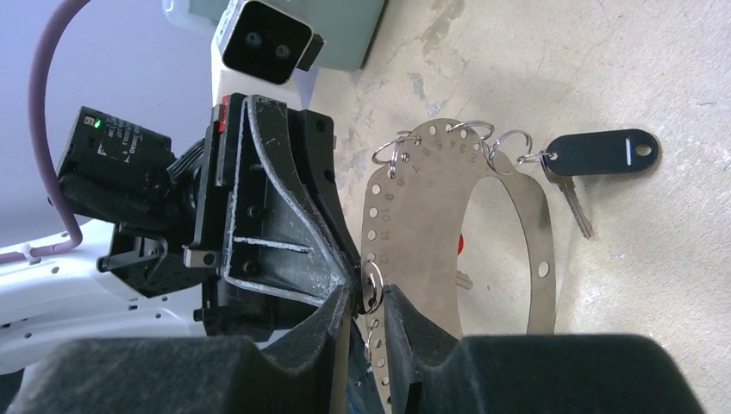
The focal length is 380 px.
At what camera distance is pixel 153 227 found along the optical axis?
0.26 m

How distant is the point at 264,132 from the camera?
192 mm

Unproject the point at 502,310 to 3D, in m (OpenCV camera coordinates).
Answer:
(0.087, 0.065, 0.249)

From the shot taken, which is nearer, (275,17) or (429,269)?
(429,269)

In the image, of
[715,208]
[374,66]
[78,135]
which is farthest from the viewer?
[374,66]

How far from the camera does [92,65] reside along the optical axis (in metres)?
0.51

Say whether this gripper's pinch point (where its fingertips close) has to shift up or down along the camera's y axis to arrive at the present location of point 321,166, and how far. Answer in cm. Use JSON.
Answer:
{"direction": "up", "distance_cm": 5.1}

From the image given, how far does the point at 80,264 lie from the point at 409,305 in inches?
11.97

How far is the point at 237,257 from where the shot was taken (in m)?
0.20

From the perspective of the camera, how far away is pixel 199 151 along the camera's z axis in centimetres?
25.4

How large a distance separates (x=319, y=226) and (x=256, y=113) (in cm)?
7.0

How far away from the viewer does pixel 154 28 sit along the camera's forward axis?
51.6 centimetres

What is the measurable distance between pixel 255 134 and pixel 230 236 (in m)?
0.06

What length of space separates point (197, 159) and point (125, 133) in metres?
0.04

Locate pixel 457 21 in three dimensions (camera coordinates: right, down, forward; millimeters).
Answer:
(70, -157, 308)

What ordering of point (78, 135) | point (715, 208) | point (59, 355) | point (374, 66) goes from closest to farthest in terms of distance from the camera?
point (59, 355), point (715, 208), point (78, 135), point (374, 66)

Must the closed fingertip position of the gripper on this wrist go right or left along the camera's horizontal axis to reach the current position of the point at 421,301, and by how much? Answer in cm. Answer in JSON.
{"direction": "right", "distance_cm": 2.5}

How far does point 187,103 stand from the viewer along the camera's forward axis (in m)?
0.58

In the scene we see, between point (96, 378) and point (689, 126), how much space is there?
219mm

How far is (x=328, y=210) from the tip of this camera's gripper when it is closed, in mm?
53

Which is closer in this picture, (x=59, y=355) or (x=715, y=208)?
(x=59, y=355)

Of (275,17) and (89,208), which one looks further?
(89,208)

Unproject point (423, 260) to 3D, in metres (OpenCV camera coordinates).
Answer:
(0.024, 0.023, 0.177)

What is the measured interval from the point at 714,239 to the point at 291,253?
0.607 ft

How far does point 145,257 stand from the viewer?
0.29 m

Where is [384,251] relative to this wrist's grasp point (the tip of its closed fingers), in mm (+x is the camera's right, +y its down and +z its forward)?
(7, -9, 17)

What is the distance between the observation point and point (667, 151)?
172 millimetres
